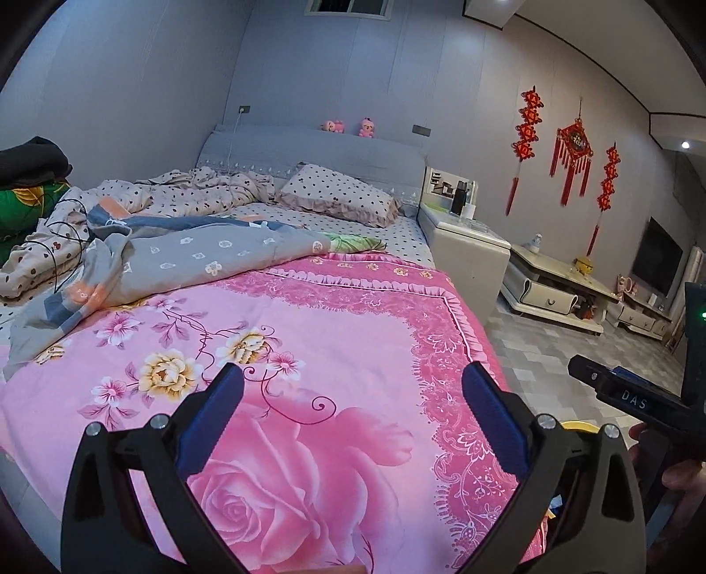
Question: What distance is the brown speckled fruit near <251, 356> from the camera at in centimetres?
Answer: can't see any brown speckled fruit

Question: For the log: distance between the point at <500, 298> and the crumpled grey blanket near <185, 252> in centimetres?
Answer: 234.8 centimetres

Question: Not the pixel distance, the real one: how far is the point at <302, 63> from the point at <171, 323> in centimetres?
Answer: 261.8 centimetres

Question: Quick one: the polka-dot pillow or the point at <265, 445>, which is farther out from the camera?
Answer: the polka-dot pillow

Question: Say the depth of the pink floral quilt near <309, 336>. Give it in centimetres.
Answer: 49.7 centimetres

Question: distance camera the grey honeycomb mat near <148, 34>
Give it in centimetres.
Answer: no grey honeycomb mat visible

